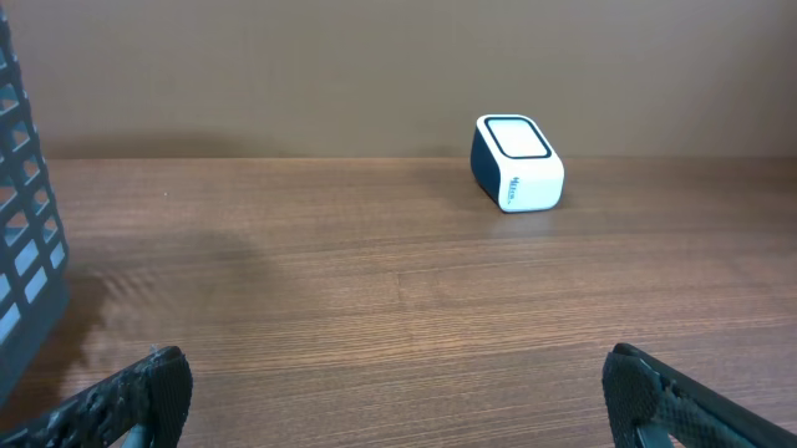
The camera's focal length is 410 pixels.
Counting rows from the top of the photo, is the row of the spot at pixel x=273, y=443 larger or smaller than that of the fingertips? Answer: The row number is larger for the spot at pixel x=273, y=443.
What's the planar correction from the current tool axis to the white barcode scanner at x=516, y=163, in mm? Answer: It's 136 mm right and 73 mm down.
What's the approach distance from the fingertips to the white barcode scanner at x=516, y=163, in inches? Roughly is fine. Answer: 15 in more.
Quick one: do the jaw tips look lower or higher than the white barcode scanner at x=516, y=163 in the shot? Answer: The jaw tips are lower in the shot.
